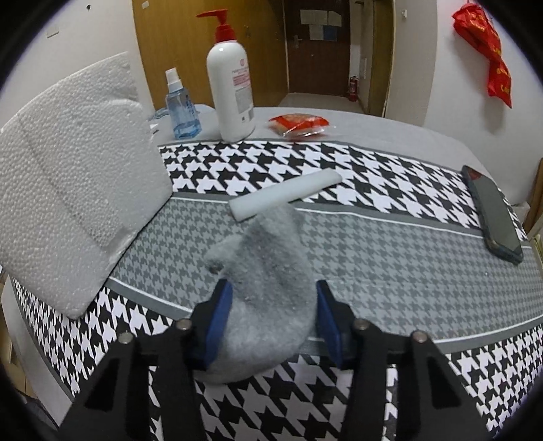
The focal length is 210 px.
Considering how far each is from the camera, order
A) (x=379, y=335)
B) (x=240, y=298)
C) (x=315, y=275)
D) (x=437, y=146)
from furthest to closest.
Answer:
(x=437, y=146), (x=315, y=275), (x=240, y=298), (x=379, y=335)

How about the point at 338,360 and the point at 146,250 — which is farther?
the point at 146,250

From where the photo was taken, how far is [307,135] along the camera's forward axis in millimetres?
270

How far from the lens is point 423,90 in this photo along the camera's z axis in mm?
757

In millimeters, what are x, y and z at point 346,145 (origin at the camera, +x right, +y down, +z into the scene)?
(99, -114, 248)

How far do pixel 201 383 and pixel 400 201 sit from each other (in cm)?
22.3

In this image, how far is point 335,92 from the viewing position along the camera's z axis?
2912mm

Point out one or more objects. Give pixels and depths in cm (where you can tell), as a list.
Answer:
- pump bottle (232,81): 20.7 cm
- white foam strip (285,195): 18.0 cm
- red packet (299,124): 24.6 cm
- grey sock (268,288): 11.3 cm
- black phone (492,217)
- blue spray bottle (180,107): 27.0 cm

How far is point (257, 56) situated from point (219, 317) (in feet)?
7.578

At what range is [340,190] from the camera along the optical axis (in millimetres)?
191

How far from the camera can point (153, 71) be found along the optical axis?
0.984 metres

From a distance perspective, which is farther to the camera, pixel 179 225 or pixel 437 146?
pixel 437 146

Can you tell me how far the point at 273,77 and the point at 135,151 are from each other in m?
2.824

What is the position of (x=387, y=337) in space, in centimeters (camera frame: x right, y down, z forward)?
(4.9, 4.5, 7.0)

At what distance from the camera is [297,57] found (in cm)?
255.5

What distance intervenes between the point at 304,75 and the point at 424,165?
3.669 m

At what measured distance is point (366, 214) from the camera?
169 mm

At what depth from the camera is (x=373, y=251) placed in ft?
0.474
